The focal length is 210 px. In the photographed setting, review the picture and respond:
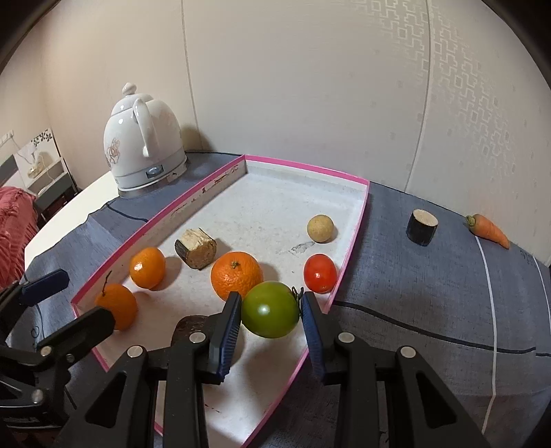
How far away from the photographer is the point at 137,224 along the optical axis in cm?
23.5

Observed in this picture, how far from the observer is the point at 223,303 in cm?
16.0

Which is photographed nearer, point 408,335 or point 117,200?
point 408,335

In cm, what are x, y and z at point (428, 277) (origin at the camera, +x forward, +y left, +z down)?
(16.2, -15.2, 3.5)

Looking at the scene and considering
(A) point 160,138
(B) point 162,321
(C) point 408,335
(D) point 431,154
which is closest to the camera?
(C) point 408,335

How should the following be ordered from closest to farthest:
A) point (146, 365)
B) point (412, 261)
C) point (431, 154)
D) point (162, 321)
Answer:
1. point (146, 365)
2. point (162, 321)
3. point (412, 261)
4. point (431, 154)

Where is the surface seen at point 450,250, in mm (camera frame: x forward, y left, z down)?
(182, -211, 11)

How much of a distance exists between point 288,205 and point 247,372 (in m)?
0.18

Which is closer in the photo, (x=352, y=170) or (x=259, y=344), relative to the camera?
(x=259, y=344)

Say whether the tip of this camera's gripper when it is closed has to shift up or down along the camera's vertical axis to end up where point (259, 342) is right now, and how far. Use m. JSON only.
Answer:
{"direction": "down", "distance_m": 0.035}

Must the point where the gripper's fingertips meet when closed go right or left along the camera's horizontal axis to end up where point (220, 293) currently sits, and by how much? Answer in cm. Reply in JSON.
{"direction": "left", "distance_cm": 3.7}

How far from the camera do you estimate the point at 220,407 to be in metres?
0.10

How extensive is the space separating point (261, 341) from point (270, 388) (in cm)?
3.5

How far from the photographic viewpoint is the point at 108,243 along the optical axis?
0.21m

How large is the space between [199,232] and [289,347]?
12.2cm

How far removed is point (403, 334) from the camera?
129 millimetres

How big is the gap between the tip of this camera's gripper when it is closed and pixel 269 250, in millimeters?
75

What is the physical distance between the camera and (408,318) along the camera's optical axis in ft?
0.45

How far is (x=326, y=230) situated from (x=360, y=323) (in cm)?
8.8

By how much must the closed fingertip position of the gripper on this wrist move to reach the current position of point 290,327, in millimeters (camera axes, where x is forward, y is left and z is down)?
(-21, -10, 11)

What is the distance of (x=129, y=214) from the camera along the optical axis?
26.7 centimetres

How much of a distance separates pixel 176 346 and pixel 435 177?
0.34 meters

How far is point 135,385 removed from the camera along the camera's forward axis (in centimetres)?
4.6

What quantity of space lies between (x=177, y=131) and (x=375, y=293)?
376mm

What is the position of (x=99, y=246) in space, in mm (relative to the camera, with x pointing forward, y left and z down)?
(215, 232, 8)

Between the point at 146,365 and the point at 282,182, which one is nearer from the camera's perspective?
the point at 146,365

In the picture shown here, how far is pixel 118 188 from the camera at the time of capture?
1.022 ft
